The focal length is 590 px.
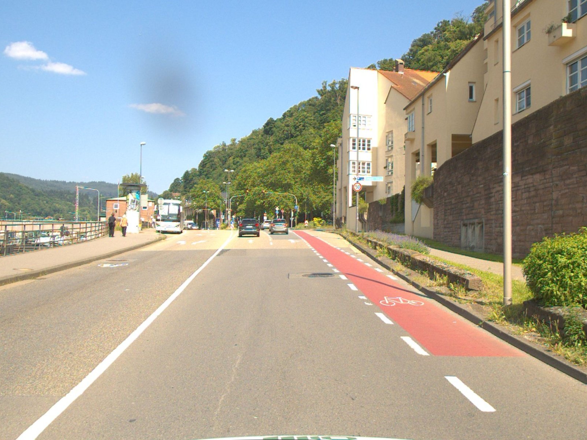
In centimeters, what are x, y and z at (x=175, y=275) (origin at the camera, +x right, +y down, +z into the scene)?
(-322, 144, 1614)

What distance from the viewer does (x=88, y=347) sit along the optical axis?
7.00 m

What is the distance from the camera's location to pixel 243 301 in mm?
10896

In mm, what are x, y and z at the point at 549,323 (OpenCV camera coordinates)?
(3247, 1249, 7614)

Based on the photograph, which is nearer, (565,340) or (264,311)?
(565,340)

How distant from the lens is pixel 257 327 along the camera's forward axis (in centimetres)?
841

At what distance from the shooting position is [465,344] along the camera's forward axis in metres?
7.39

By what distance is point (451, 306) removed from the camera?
10465 millimetres

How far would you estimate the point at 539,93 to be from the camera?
2395cm

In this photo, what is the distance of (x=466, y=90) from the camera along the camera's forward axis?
3557 centimetres

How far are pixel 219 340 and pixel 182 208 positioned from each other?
2225 inches

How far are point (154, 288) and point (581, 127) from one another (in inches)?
427

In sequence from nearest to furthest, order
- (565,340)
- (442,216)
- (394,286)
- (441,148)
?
(565,340) < (394,286) < (442,216) < (441,148)

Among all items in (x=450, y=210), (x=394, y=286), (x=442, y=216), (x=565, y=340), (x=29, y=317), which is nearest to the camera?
(x=565, y=340)

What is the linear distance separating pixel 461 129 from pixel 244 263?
20694 mm

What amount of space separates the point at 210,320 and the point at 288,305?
174 cm

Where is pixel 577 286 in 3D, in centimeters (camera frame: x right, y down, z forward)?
(362, 81, 766)

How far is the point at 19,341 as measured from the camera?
7.54 m

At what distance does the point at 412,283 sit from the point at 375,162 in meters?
59.9

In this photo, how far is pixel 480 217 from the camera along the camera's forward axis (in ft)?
73.6

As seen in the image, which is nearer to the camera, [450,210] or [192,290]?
[192,290]

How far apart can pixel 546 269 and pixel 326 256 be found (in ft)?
48.8

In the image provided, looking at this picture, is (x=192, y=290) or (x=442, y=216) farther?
(x=442, y=216)
